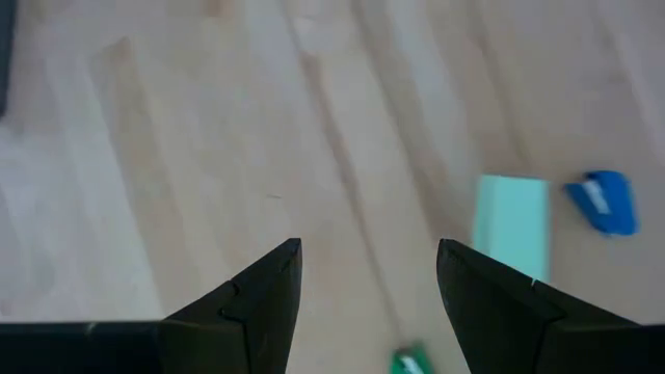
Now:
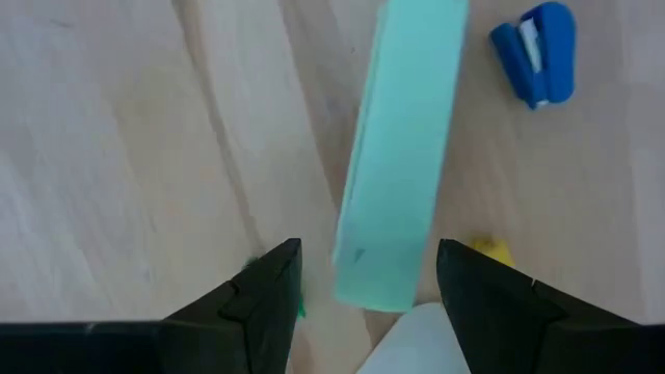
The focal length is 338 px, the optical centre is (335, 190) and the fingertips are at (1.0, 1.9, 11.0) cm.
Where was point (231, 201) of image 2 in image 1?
[381, 306]
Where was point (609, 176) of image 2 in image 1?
out of view
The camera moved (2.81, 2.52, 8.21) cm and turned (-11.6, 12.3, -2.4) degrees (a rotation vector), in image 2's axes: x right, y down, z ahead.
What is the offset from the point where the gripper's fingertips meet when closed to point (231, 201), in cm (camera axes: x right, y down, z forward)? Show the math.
In image 1: (381, 306)
Lens distortion: small
Corrected for the turn = (381, 306) rotated by (11.6, -12.3, 2.4) degrees = (304, 233)
Parallax in x = 304 − 231 = 73 px
Pixels from centre = 304 − 335 = -31 px
Depth = (focal length × move right − pixels from centre × move ahead) ÷ parallax = (338 × 2.81 − (-31) × 8.21) ÷ 73 = (949.78 − (-254.51)) ÷ 73 = 1204.29 ÷ 73 = 16.5 cm
Right of the camera = (x − centre x) × depth ÷ focal length = (231 − 335) × 16.5 ÷ 338 = -5.1 cm
Down from the camera = (y − centre y) × depth ÷ focal length = (201 − 190) × 16.5 ÷ 338 = 0.5 cm
Offset = (right, down, depth) − fingertips = (-5.1, 0.5, 16.5) − (1.0, 1.9, 11.0) = (-6.1, -1.4, 5.5) cm
If I closed now, would that point be between the fingertips? no
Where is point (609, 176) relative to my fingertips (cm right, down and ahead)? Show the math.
In image 1: out of view, so can't triangulate
Estimated depth ≈ 15.5 cm
Right of the camera ≈ 12.8 cm
Down from the camera ≈ -0.7 cm
Offset = (right, down, depth) − fingertips = (12.8, -0.7, 15.5) − (1.0, 1.9, 11.0) = (11.8, -2.6, 4.5) cm
If I closed now, would that point be between the fingertips? no
